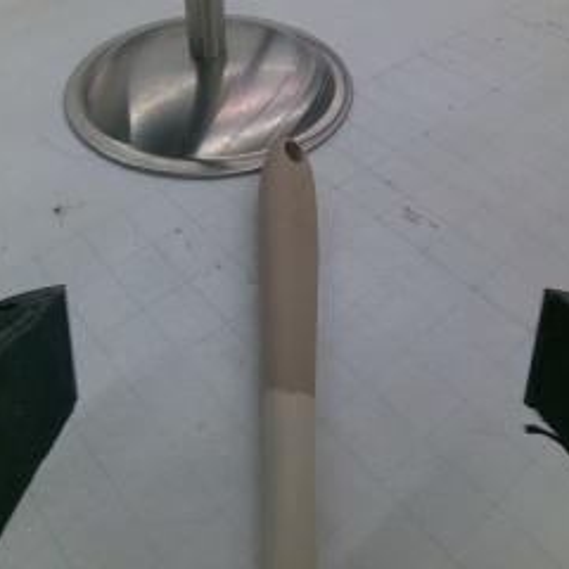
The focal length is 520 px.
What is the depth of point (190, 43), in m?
0.25
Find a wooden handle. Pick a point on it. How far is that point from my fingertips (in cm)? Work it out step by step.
Where the fingertips would meet: at (293, 318), depth ≈ 11.4 cm
Wooden handle: at (288, 344), depth ≈ 16.1 cm
Forward = object depth - fingertip depth = 16.1 - 11.4 = 4.7 cm
Right of the fingertips ≈ 0.3 cm
Down from the fingertips ≈ 1.1 cm
Distance = √(forward² + right² + down²) = √(4.7² + 0.3² + 1.1²) = 4.8 cm
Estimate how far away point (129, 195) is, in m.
0.22
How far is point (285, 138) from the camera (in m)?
0.22
